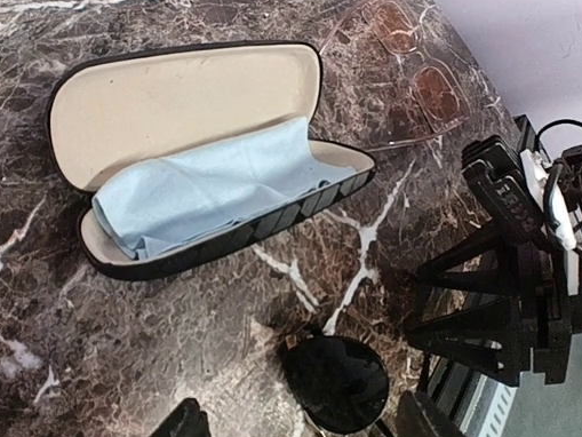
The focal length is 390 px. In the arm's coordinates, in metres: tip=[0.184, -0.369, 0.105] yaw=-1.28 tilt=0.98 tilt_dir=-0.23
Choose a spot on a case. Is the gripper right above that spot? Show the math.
Case: pixel (126, 110)
Where the gripper would land: (184, 388)
Gap right in the image ≈ -0.047 m
Gap up in the image ≈ 0.116 m
Image right, in the arm's axes = (cos(yaw), sin(yaw)) = (cos(-1.28), sin(-1.28)) = (0.287, -0.958)
Image up, in the arm's axes = (-sin(yaw), cos(yaw)) = (0.958, 0.287)
Move = gap right * image right + gap up * image up = -0.047 * (0.287, -0.958) + 0.116 * (0.958, 0.287) = (0.098, 0.078) m
Target = tip + move = (0.184, -0.369) + (0.098, 0.078) = (0.282, -0.291) m
Length of the move = sqrt(0.098^2 + 0.078^2) = 0.125 m
Lined up (within 0.02 m)? 0.125 >= 0.02, so no
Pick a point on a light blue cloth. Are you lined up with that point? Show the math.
Light blue cloth: pixel (164, 204)
Where the gripper would land: (184, 388)
Gap right in the image ≈ -0.023 m
Gap up in the image ≈ 0.078 m
Image right, in the arm's axes = (cos(yaw), sin(yaw)) = (cos(-1.28), sin(-1.28)) = (0.287, -0.958)
Image up, in the arm's axes = (-sin(yaw), cos(yaw)) = (0.958, 0.287)
Move = gap right * image right + gap up * image up = -0.023 * (0.287, -0.958) + 0.078 * (0.958, 0.287) = (0.068, 0.044) m
Target = tip + move = (0.184, -0.369) + (0.068, 0.044) = (0.252, -0.325) m
Length of the move = sqrt(0.068^2 + 0.044^2) = 0.081 m
Lined up (within 0.02 m)? 0.081 >= 0.02, so no
